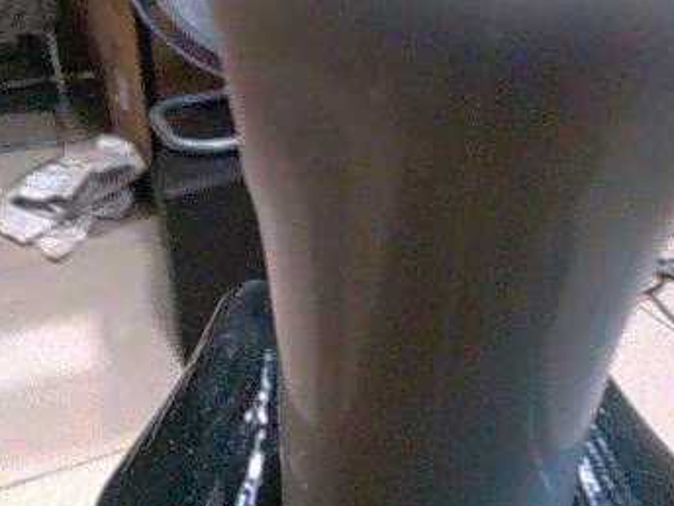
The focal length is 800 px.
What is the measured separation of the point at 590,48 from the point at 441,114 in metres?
0.011

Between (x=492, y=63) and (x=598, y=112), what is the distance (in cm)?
1.0

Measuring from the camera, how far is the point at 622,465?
0.203 ft

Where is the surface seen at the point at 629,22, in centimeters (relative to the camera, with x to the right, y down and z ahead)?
(1.8, -1.4, 4.9)

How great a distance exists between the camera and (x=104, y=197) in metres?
1.453

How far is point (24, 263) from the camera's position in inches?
52.34

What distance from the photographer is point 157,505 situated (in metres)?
0.062

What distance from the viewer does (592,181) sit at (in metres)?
0.053

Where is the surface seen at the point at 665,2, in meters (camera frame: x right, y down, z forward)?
(0.020, -0.015, 0.049)

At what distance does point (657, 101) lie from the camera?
5.5 centimetres

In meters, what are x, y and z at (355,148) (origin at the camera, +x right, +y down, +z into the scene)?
(0.001, -0.007, 0.052)

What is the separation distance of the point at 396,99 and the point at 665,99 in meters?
0.020

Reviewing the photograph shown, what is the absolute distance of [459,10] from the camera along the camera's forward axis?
46 millimetres

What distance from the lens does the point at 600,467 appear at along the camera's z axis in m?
0.061

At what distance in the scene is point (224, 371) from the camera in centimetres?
6.8
